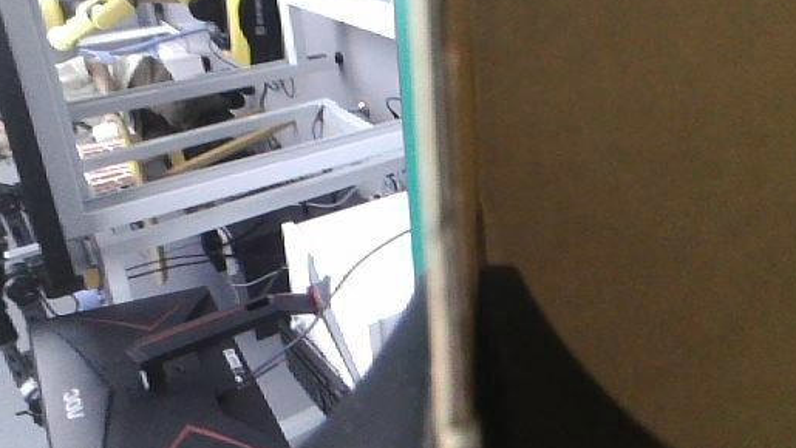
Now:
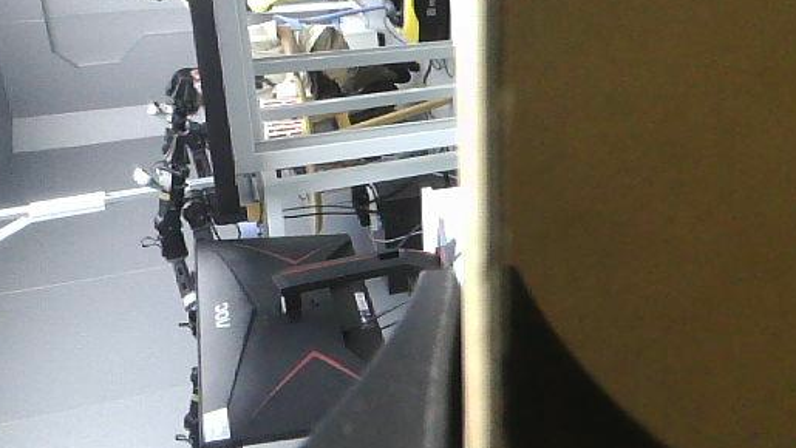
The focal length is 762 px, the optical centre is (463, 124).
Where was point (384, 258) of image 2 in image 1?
[252, 309]
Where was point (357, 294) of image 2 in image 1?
[226, 351]
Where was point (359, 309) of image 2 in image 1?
[231, 368]
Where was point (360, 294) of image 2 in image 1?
[230, 350]
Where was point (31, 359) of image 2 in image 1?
out of view
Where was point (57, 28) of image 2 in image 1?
out of view
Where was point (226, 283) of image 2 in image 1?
[73, 366]
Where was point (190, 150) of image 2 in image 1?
[4, 218]
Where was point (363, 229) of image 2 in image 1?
[220, 276]
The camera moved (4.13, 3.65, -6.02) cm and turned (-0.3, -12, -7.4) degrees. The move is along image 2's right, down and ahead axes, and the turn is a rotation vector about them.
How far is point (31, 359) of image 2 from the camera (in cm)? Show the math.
In image 1: out of view, so can't triangulate
Depth by eye ≈ 363.9 cm
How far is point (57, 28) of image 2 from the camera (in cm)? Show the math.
In image 1: out of view, so can't triangulate
Depth by eye ≈ 489.5 cm
